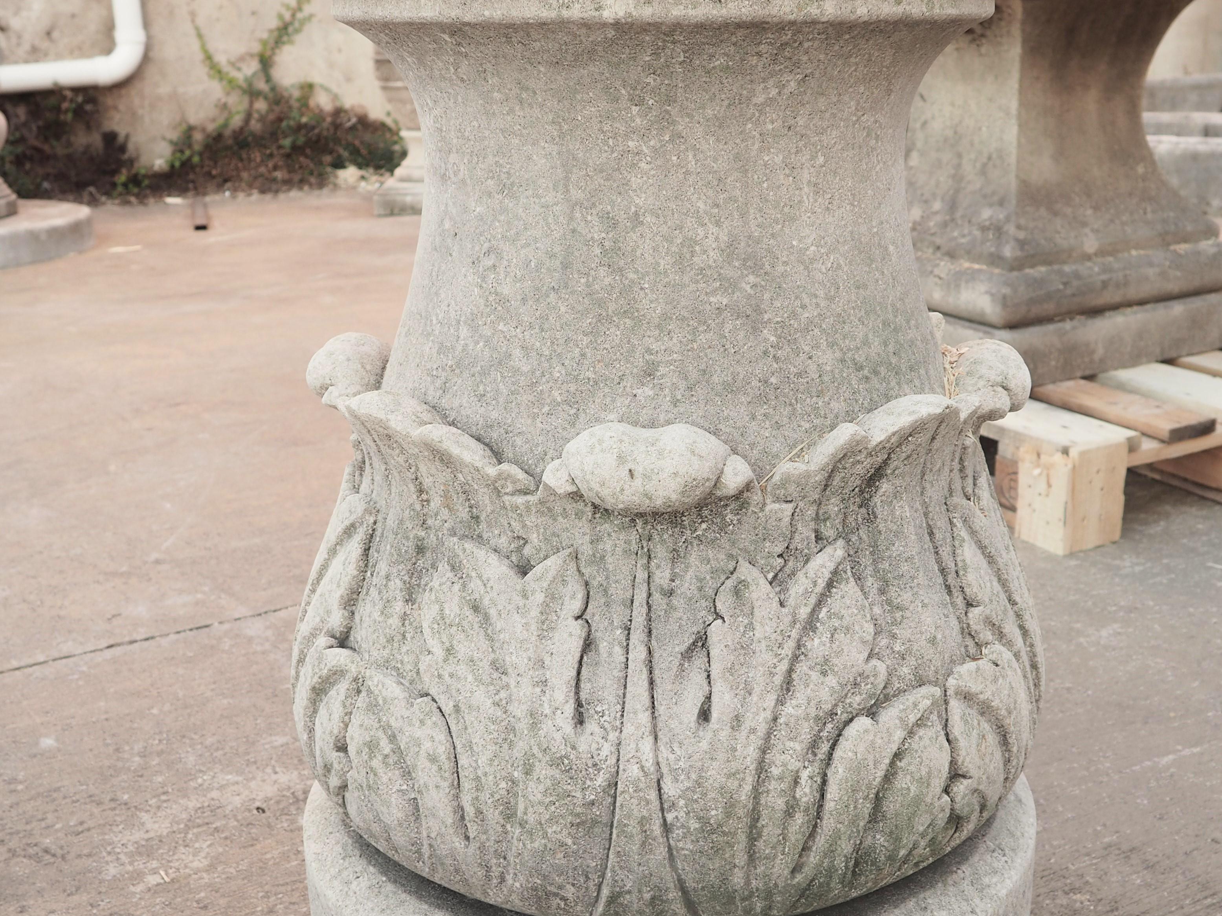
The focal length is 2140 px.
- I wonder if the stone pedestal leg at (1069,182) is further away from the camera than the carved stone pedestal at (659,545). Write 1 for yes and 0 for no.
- 1
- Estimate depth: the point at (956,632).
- 146 cm
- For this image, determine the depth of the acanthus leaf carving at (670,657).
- 137 cm
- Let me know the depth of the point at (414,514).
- 145 cm
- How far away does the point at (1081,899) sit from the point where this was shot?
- 186 cm
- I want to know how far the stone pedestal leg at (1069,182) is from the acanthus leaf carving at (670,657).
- 179 cm
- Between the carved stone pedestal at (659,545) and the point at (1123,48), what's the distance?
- 185 cm
